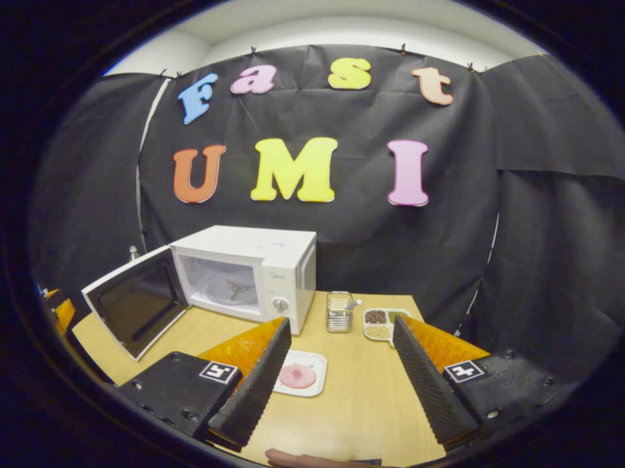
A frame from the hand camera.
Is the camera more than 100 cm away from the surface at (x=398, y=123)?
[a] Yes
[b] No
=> b
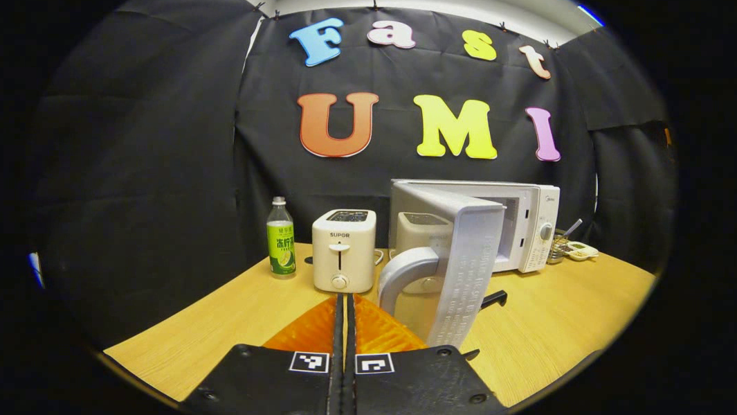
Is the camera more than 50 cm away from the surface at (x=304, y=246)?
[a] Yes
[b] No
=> a
